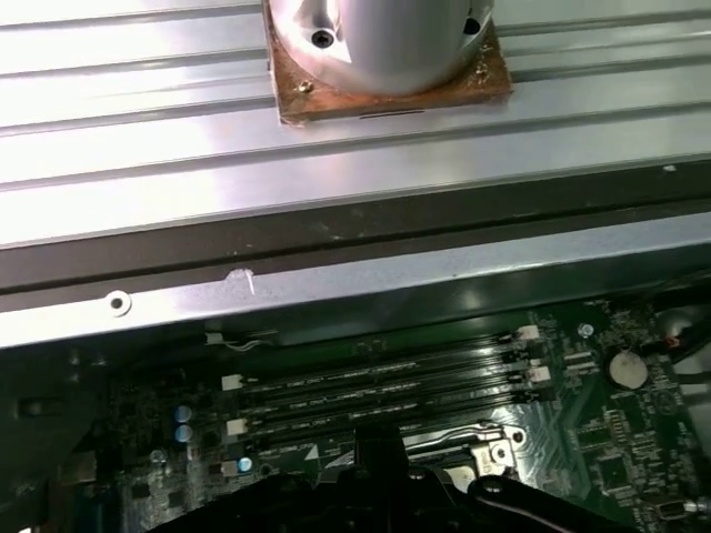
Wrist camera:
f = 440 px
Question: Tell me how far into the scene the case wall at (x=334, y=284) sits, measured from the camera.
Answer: 8.5 cm

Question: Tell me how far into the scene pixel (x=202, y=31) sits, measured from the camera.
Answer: 30.4 cm

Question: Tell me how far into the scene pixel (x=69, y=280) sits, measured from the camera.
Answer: 8.2 cm

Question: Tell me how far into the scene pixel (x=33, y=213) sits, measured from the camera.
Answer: 26.0 cm

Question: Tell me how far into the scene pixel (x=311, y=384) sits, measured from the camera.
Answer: 22.2 cm

